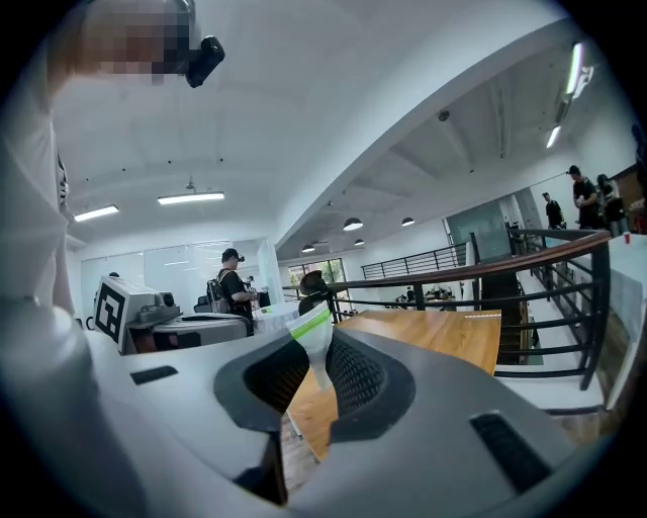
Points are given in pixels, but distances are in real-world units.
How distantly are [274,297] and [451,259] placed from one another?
722.1 cm

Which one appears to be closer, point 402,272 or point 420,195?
point 420,195

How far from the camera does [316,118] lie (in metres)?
1.819

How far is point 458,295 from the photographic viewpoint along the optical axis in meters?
5.505

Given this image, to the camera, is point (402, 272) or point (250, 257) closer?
point (250, 257)

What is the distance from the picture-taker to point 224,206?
11.484 feet

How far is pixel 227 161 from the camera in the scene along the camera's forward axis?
8.563ft

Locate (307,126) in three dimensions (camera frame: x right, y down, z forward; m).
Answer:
(-0.244, -2.096, 2.050)

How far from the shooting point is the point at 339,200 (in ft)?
17.970

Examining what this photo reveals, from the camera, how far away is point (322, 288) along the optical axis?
1.342 metres

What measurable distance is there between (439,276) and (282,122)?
3.193 metres

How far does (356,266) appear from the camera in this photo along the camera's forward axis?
27.386 ft

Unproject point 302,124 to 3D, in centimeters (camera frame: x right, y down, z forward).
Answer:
(-34.9, -227.8, 217.3)

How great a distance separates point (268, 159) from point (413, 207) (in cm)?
605.4

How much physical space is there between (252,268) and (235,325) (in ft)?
14.475

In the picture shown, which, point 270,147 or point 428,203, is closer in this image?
point 270,147

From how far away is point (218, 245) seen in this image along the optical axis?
339.3 cm

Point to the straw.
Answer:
(311, 340)
